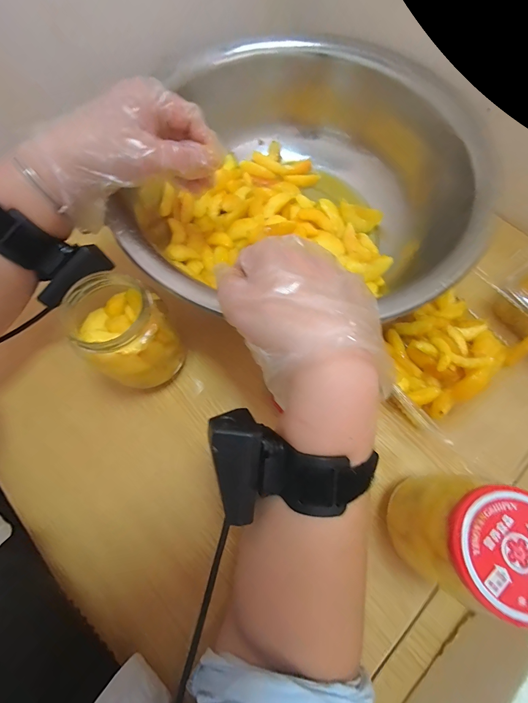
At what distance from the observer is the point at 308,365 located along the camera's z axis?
0.17 meters

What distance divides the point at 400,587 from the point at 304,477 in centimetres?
18.7

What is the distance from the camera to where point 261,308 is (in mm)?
189

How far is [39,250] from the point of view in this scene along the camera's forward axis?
270mm

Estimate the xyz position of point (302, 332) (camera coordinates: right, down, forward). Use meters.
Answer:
(0.021, -0.011, 0.174)

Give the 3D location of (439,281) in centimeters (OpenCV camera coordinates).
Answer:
(14.3, -5.7, 25.5)

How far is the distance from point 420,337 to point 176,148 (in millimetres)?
288

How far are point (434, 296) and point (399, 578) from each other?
0.806 ft

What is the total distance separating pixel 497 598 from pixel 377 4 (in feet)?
2.17

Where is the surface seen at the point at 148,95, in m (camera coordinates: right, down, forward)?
(-0.088, -0.196, 0.241)

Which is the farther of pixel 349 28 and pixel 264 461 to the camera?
pixel 349 28

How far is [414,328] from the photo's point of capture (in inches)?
13.05

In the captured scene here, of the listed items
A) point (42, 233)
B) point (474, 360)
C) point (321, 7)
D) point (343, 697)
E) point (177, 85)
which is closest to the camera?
point (343, 697)

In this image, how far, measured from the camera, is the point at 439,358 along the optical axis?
0.30m

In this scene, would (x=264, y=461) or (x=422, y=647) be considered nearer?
(x=264, y=461)

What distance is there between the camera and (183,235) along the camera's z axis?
370 mm

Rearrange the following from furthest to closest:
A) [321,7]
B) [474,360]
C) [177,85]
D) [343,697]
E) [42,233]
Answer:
[321,7] > [177,85] > [474,360] > [42,233] > [343,697]

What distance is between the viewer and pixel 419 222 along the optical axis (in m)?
0.36

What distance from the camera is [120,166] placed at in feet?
0.81

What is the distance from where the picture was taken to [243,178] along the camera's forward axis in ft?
1.39

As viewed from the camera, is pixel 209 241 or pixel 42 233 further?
pixel 209 241

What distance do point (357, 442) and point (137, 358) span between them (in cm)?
18.7

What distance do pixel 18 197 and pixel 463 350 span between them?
407mm
